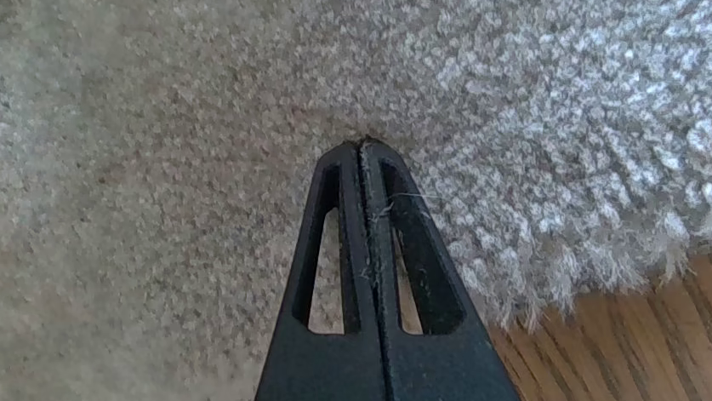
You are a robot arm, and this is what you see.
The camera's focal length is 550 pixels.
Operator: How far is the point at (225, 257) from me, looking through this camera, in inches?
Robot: 6.2
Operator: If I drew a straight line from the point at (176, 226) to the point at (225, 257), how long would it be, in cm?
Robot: 1.8
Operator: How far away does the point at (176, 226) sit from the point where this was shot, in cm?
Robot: 16.1
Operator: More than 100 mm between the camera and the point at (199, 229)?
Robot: Yes
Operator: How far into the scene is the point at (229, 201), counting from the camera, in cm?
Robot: 15.4
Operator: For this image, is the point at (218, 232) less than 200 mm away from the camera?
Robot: Yes
